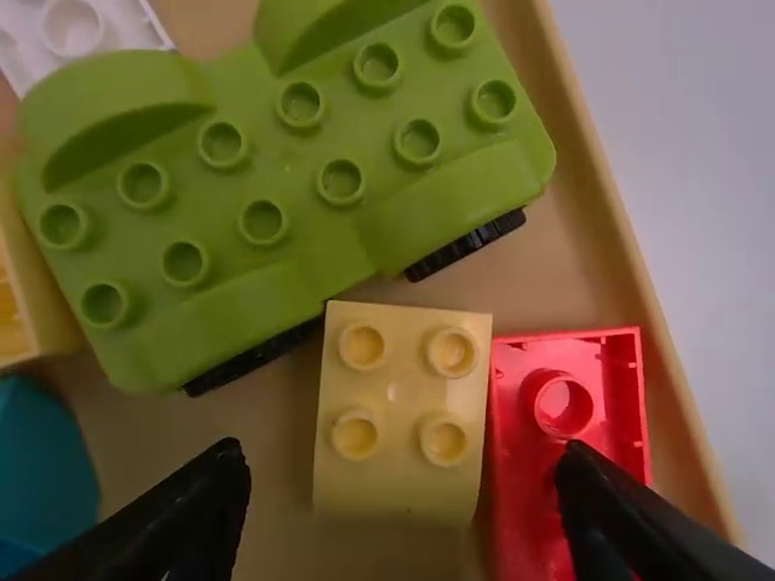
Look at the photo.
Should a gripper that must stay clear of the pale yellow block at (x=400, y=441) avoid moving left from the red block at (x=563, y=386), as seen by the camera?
yes

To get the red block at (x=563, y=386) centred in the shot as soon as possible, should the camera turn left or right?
right

